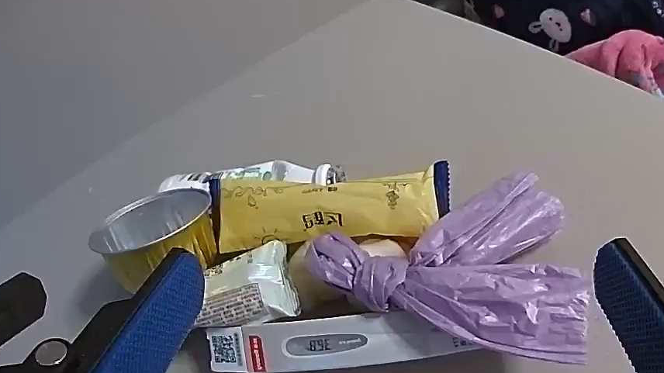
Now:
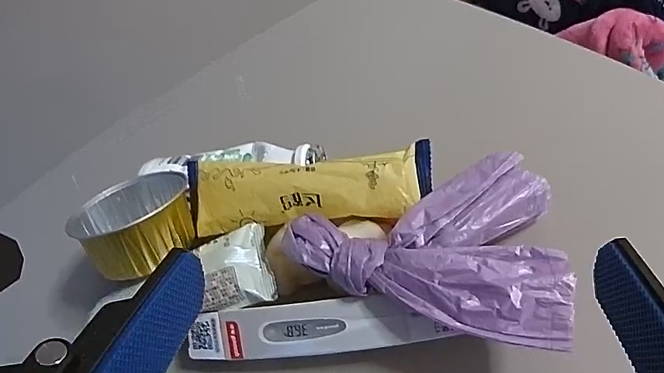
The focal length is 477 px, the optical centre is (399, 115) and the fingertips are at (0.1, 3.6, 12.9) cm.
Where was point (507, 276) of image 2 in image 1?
[523, 293]
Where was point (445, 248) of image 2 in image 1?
[464, 266]
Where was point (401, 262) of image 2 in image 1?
[422, 279]
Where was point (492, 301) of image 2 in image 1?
[510, 316]
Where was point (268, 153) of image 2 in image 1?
[289, 172]
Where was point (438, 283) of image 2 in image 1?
[458, 300]
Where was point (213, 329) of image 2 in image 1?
[236, 343]
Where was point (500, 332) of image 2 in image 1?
[517, 346]
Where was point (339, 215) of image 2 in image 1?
[360, 233]
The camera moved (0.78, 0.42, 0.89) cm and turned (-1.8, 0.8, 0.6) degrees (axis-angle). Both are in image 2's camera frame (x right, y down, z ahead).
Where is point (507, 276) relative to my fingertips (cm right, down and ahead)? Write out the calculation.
In image 1: (523, 293)
Lens distortion: too large to triangulate
Estimated depth ≈ 19.9 cm
Right of the camera ≈ 4.8 cm
Down from the camera ≈ 7.1 cm
Offset = (right, down, depth) − fingertips = (4.8, 7.1, 19.9) − (0.1, 3.6, 12.9) = (4.7, 3.5, 7.0) cm
Between the fingers? no
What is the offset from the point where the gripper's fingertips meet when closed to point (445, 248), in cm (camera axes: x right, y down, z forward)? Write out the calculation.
In image 1: (464, 266)
Lens distortion: too large to triangulate
Estimated depth ≈ 22.1 cm
Right of the camera ≈ 2.2 cm
Down from the camera ≈ 6.4 cm
Offset = (right, down, depth) − fingertips = (2.2, 6.4, 22.1) − (0.1, 3.6, 12.9) = (2.1, 2.8, 9.2) cm
Between the fingers? no
